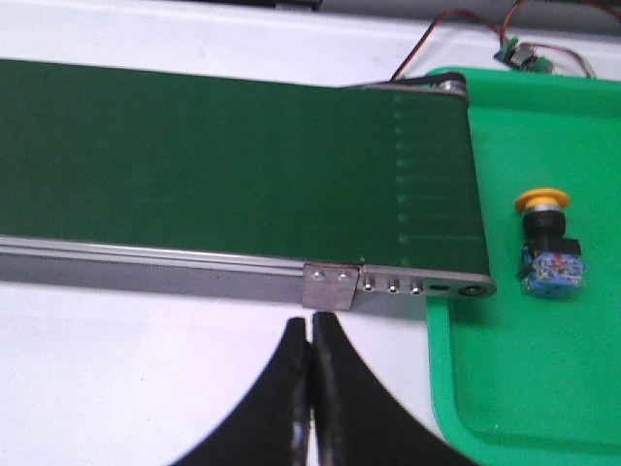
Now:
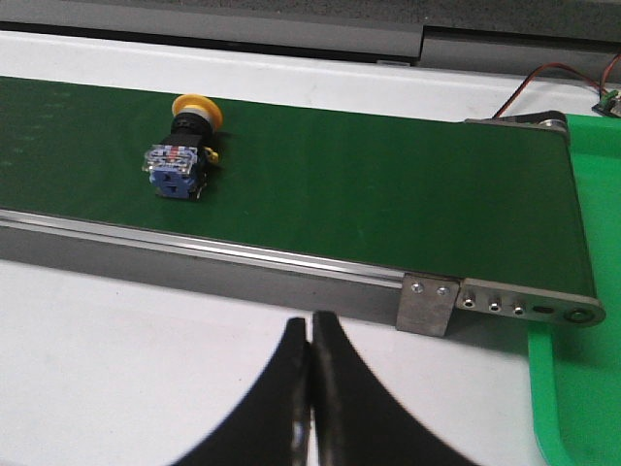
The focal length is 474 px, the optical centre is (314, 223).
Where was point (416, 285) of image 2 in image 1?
[317, 274]
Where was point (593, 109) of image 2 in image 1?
[494, 57]
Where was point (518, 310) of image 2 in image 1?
[416, 291]
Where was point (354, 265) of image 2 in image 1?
[258, 259]
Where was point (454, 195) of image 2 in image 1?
[353, 173]
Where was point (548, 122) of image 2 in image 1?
[448, 84]
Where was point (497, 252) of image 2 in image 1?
[395, 234]
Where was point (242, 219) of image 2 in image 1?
[126, 215]
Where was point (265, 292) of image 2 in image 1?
[165, 283]
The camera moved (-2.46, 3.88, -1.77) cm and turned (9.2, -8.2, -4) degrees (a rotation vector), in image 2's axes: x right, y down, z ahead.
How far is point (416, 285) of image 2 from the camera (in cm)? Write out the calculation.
Same point in image 1: (317, 274)
Lens distortion: small
Without the rotation = (317, 274) rotated by (-9.2, 8.2, 4) degrees = (380, 357)
Parallax in y = 357 - 285 = 72 px
Pixels from centre = 357 - 223 = 134 px
Depth = (focal length · move down - pixels from centre · move ahead) / parallax = (474 · 3.88 - 134 · (-1.77)) / 72 = (1839.12 - (-237.18)) / 72 = 2076.3 / 72 = 28.8 cm
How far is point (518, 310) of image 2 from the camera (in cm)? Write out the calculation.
Same point in image 1: (416, 291)
Lens distortion: small
Without the rotation = (416, 291) rotated by (-9.2, 8.2, 4) degrees = (487, 386)
Parallax in y = 386 - 310 = 76 px
Pixels from centre = 386 - 223 = 163 px
Depth = (focal length · move down - pixels from centre · move ahead) / parallax = (474 · 3.88 - 163 · (-1.77)) / 76 = (1839.12 - (-288.51)) / 76 = 2127.63 / 76 = 28.0 cm
